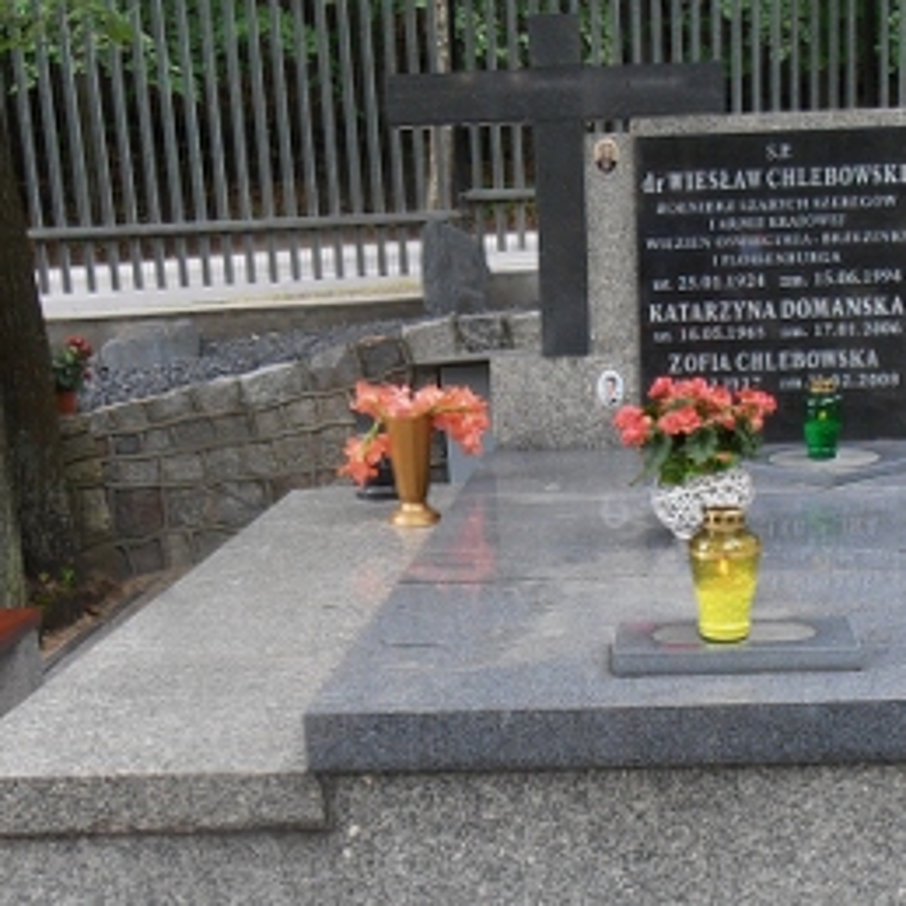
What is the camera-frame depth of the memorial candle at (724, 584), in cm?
286.8
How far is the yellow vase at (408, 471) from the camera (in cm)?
477.8
